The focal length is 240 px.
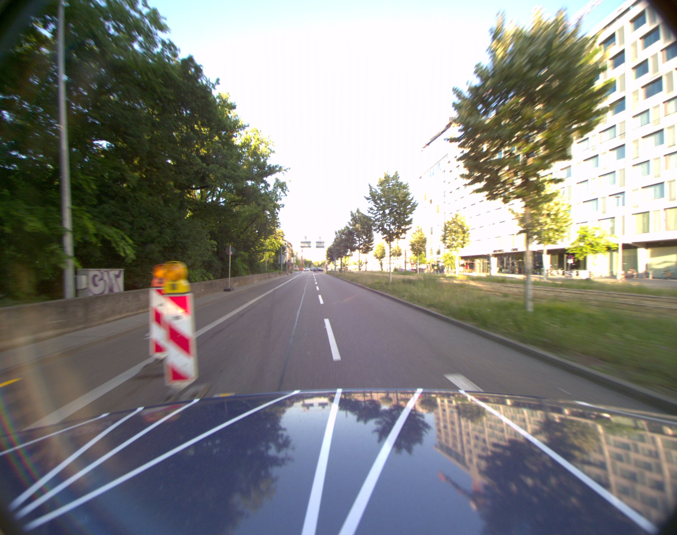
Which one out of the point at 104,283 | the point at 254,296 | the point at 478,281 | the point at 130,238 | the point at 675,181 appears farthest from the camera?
the point at 675,181

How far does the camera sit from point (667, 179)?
2465 cm

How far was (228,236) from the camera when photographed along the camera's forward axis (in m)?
19.6

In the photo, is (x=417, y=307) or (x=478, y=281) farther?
(x=478, y=281)

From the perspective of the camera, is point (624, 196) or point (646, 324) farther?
point (624, 196)

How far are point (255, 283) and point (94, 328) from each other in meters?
17.5

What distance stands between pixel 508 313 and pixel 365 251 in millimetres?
19457

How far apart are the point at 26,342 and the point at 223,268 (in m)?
14.0

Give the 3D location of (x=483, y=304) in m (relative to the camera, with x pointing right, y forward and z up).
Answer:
(4.82, 8.01, -1.17)

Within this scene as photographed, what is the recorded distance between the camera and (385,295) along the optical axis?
39.7 feet

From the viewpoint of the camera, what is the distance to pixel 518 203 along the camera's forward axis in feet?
18.6

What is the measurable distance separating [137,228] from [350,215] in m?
19.1

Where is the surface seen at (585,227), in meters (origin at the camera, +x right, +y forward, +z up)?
(26.84, 25.97, 4.68)

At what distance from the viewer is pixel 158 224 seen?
9452 millimetres

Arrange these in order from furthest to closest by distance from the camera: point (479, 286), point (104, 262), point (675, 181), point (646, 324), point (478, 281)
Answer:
1. point (675, 181)
2. point (478, 281)
3. point (479, 286)
4. point (104, 262)
5. point (646, 324)

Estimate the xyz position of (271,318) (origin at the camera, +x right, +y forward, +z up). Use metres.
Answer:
(-2.27, 7.93, -1.62)

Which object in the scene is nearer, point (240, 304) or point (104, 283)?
point (104, 283)

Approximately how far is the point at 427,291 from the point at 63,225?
39.8 feet

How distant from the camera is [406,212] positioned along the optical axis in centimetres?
1507

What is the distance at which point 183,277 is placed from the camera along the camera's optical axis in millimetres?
11621

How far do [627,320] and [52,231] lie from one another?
1425 cm

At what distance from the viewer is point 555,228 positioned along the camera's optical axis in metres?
15.5

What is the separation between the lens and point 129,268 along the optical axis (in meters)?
9.00
